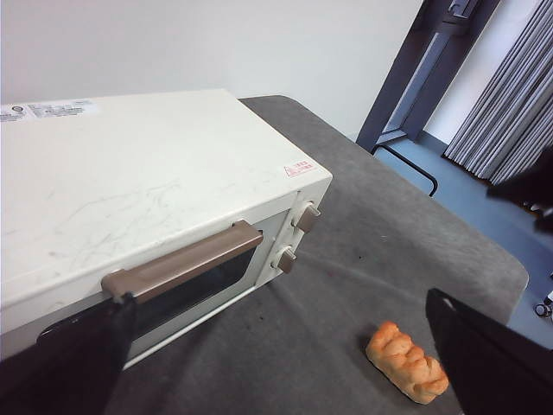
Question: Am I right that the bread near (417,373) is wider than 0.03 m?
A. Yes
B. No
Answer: A

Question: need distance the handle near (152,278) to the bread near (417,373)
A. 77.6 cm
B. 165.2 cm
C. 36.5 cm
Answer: C

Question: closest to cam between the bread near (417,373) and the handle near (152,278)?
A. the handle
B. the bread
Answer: A

